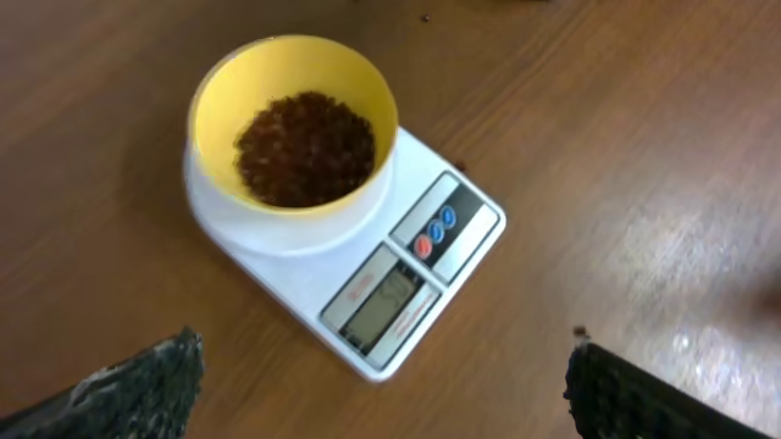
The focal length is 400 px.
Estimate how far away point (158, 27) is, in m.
0.35
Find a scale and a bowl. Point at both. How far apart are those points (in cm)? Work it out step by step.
Scale: pixel (364, 268), depth ~ 27.1 cm
Bowl: pixel (281, 66), depth ~ 26.5 cm
Gap across the image ~ 14.7 cm
Depth gap = 27.1 - 26.5 = 0.6 cm
Straight-line distance = sqrt(gap across the image**2 + depth gap**2) = sqrt(14.7**2 + 0.6**2) = 14.7 cm
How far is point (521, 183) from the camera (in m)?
0.32
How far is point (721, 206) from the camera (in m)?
0.33
